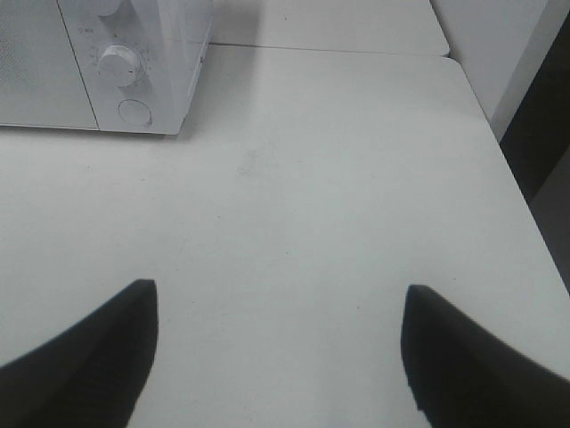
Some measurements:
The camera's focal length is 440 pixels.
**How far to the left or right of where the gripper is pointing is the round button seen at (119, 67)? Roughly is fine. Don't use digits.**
left: one hundred fifty-six millimetres

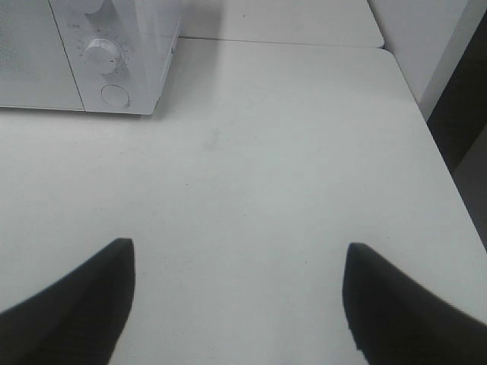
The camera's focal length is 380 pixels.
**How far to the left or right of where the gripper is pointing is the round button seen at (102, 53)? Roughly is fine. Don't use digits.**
left: one hundred fifty-five millimetres

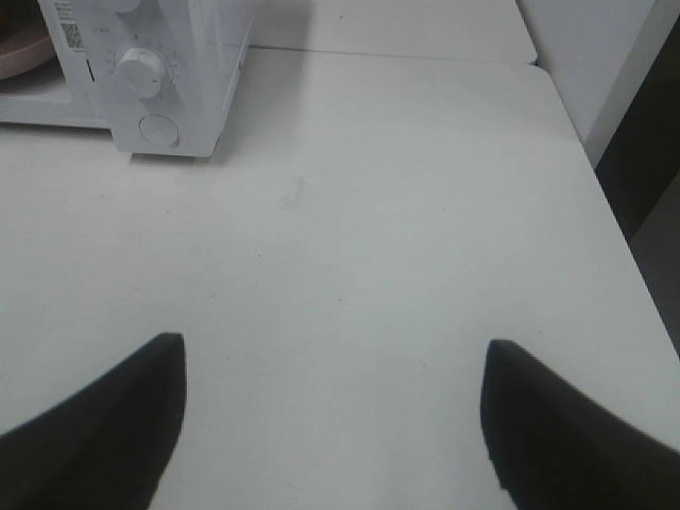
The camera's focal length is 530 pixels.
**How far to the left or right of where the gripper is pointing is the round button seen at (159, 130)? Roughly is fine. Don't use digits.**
left: one hundred sixty millimetres

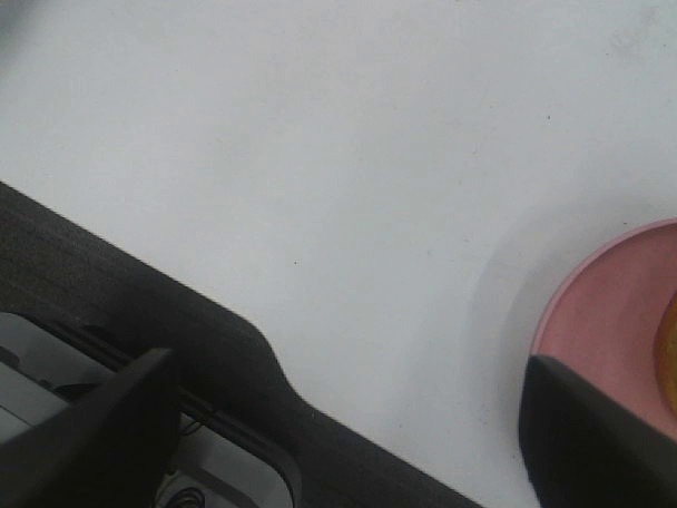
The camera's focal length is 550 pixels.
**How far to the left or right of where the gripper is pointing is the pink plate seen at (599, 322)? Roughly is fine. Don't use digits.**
right: one hundred forty-six millimetres

